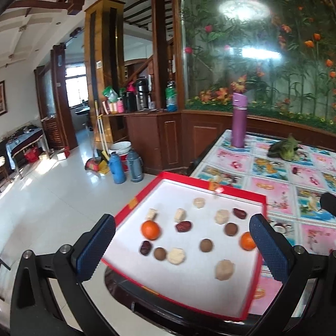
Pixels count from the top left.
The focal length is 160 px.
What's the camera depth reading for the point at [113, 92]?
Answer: 168.1 cm
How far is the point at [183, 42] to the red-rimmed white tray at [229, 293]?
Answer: 175.0 cm
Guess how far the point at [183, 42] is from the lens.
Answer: 119.4 cm
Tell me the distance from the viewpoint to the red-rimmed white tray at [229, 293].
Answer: 15.5 cm
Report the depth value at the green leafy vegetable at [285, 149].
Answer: 45.8 cm
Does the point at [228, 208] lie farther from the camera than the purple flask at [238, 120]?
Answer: nope
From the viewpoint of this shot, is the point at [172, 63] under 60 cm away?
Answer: nope
